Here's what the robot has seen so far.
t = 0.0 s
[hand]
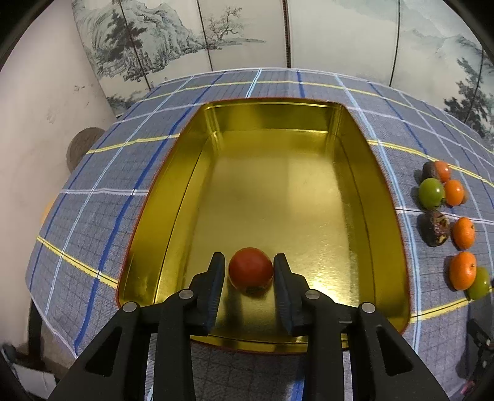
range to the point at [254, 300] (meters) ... 0.126
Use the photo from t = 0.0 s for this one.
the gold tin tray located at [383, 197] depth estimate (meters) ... 0.115
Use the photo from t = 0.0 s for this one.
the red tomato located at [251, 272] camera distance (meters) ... 0.099
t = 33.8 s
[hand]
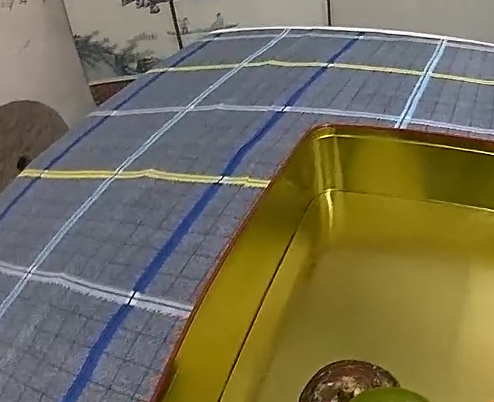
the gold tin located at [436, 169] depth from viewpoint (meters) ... 0.239
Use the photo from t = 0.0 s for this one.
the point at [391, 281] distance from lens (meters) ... 0.091
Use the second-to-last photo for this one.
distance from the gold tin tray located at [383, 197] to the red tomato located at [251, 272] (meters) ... 0.109
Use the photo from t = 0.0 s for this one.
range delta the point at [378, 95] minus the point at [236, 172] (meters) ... 0.115
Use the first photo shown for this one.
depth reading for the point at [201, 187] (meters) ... 0.191
